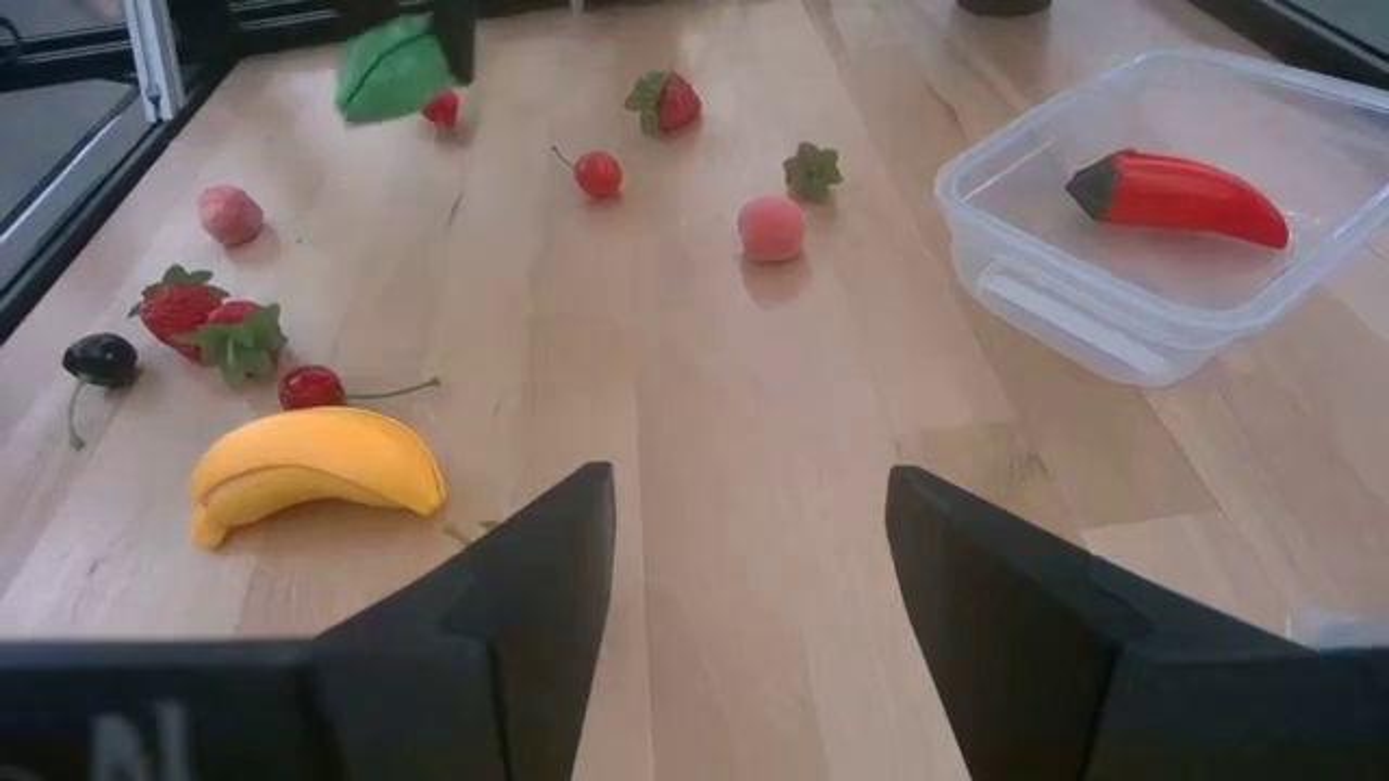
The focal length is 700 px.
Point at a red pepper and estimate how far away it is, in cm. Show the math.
Pixel: (1151, 191)
Edges: (1175, 228), (1185, 160)
Span in the image = √((1185 - 1175)² + (228 - 160)²) = 69 px
Physical span ≈ 2.9 cm
Depth = focal length · physical span / span in the image = 700 · 2.9 / 69 = 29.4 cm
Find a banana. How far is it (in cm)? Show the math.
Pixel: (311, 454)
Edges: (189, 489), (429, 452)
Span in the image = √((429 - 189)² + (489 - 452)²) = 243 px
Physical span ≈ 8.8 cm
Depth = focal length · physical span / span in the image = 700 · 8.8 / 243 = 25.3 cm
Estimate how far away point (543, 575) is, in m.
0.067
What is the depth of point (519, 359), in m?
0.308
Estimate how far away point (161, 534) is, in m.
0.266
